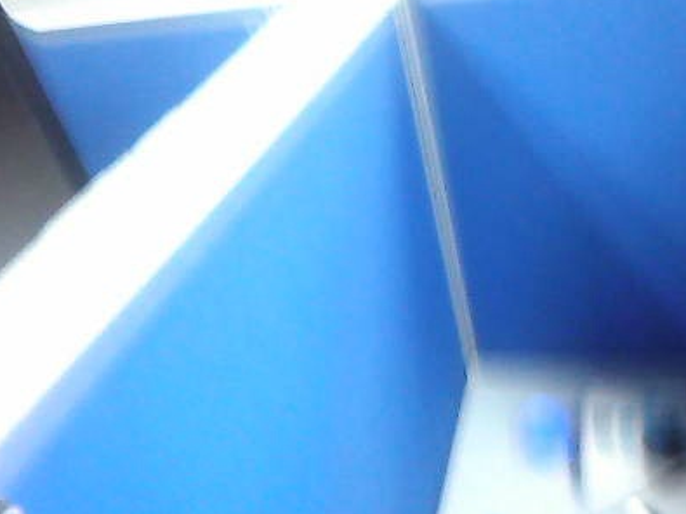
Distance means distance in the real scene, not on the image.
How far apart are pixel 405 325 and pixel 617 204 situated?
22.4 centimetres

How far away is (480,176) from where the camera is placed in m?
0.714

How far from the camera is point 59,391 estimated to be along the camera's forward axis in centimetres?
28.5

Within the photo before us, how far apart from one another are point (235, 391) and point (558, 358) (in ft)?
1.721

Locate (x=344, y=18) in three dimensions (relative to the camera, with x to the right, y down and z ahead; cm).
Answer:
(0.1, -17.7, 57.5)

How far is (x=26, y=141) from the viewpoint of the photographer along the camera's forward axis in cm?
73.5

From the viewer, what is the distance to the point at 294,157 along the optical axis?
0.454 meters

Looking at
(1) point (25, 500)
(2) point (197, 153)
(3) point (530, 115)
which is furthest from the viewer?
(3) point (530, 115)

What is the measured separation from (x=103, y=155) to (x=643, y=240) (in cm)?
55.1

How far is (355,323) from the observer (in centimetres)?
54.2

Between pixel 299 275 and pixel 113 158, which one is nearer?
pixel 299 275

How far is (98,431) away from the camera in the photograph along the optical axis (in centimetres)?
30.2

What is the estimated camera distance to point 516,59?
629mm

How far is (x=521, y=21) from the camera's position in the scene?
606 mm

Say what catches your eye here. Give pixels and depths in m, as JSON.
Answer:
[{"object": "blue partition", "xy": [261, 384], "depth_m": 0.416}]

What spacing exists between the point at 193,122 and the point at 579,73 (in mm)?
326

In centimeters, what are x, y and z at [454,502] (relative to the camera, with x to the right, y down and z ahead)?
(10.2, 22.2, 73.1)

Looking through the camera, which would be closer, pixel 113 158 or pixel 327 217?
pixel 327 217
